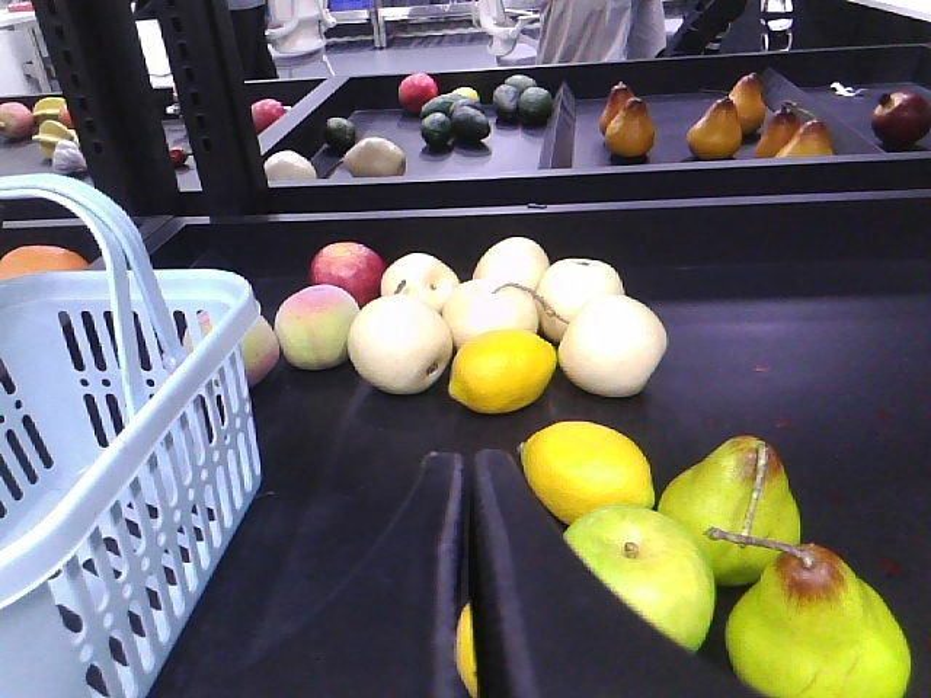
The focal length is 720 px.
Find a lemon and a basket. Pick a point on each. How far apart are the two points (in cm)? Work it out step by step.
Lemon: pixel (502, 367), depth ≈ 54.8 cm
Basket: pixel (131, 454), depth ≈ 32.2 cm
Offset in the image plane ≈ 17.9 cm
Depth offset = 54.8 - 32.2 = 22.6 cm
Straight-line distance = √(offset in the image plane² + depth offset²) = √(17.9² + 22.6²) = 28.8 cm
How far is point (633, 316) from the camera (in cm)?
55.8
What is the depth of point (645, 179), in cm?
86.4
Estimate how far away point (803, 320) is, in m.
0.67
